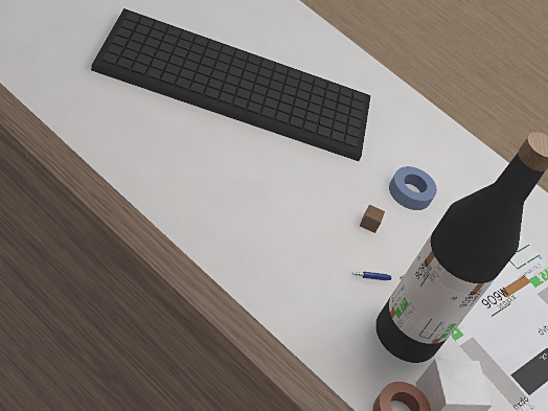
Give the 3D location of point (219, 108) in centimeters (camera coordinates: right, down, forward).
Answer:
(-6.9, -12.3, 103.3)

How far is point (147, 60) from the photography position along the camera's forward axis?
1.047 metres

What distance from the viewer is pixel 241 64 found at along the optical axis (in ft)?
3.589

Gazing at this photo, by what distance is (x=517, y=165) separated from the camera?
2.254ft

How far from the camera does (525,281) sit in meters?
0.995

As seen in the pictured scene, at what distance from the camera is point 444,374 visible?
80.3 cm

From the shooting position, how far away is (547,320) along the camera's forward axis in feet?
3.154

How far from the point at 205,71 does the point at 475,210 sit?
0.468 meters

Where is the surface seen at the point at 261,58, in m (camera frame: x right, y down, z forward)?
(-0.016, -0.203, 1.121)

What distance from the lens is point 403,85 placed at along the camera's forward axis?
3.921 feet

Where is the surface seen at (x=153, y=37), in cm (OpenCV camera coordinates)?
(-15.9, -22.2, 108.0)

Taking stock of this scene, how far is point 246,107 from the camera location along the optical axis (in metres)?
1.045

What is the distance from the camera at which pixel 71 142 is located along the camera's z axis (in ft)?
3.093
